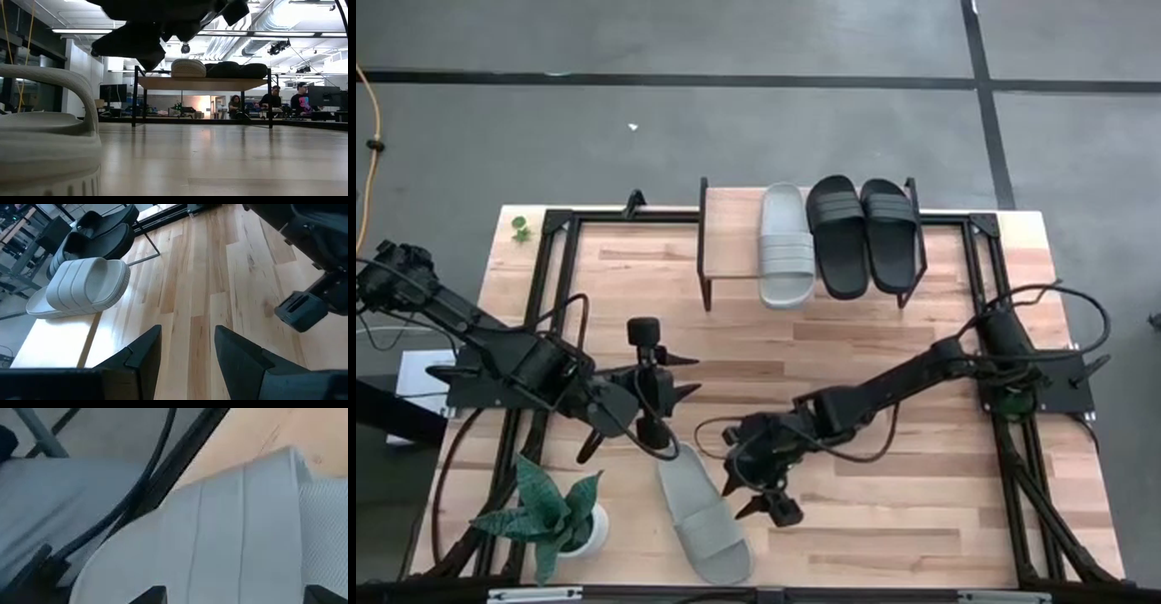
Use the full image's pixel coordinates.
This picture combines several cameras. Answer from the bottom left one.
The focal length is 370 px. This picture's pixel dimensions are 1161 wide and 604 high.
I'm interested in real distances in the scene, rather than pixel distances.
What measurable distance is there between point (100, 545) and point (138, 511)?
39 mm

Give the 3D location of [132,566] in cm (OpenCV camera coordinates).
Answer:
(-2.2, 3.4, 20.4)

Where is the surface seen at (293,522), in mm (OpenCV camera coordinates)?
(48, 6, 144)

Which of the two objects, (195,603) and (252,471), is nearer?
(195,603)

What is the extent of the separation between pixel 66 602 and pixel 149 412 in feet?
5.32

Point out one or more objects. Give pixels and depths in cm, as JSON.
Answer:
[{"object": "grey slide", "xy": [291, 564], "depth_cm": 13.5}]

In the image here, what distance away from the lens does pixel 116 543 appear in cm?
22.2

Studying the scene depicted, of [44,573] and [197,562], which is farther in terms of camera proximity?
[44,573]

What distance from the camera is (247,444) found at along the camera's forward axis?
10.79 inches

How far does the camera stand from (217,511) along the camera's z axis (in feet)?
0.55

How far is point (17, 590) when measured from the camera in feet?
0.67

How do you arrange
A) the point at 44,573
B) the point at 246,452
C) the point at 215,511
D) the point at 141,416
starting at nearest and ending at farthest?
the point at 215,511
the point at 44,573
the point at 246,452
the point at 141,416

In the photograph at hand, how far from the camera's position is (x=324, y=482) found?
0.20 meters

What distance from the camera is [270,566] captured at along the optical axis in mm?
139

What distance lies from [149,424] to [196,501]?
5.192 feet

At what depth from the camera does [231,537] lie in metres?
0.16

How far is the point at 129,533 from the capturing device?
21.8 cm

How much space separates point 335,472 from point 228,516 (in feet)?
0.35
